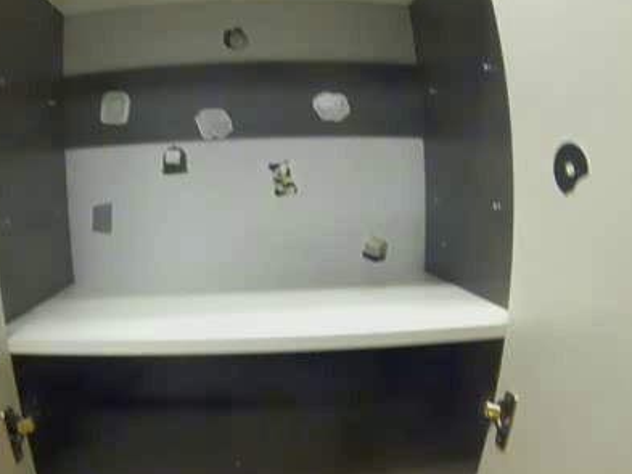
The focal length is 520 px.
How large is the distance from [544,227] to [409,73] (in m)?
0.373

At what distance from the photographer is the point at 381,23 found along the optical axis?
65.7cm

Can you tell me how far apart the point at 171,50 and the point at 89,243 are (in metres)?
0.315

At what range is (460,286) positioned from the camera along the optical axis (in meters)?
0.575

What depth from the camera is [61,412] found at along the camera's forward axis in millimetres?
497

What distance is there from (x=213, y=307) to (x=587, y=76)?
0.408m

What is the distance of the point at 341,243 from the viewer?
680mm

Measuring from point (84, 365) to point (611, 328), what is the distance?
60.3 cm

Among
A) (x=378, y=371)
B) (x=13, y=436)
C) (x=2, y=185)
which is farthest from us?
(x=378, y=371)

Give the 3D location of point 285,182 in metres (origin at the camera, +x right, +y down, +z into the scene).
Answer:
(-0.038, -0.080, 0.661)

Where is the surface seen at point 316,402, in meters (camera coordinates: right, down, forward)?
(0.006, 0.242, 0.636)

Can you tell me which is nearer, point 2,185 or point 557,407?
point 557,407

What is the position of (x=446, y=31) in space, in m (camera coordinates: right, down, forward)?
(0.165, -0.276, 0.557)

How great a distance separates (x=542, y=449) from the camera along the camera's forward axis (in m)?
0.354

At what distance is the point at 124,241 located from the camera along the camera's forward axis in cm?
64.0

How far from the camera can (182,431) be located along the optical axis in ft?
1.790

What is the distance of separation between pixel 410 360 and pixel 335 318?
0.281 meters

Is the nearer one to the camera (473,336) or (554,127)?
(554,127)

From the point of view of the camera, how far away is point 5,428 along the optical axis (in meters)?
0.334

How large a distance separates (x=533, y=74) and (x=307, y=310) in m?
0.316

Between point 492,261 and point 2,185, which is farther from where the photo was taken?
point 492,261

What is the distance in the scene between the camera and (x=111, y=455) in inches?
18.70

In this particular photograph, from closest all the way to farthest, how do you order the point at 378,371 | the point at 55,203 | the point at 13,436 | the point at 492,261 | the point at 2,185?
the point at 13,436 < the point at 2,185 < the point at 492,261 < the point at 55,203 < the point at 378,371
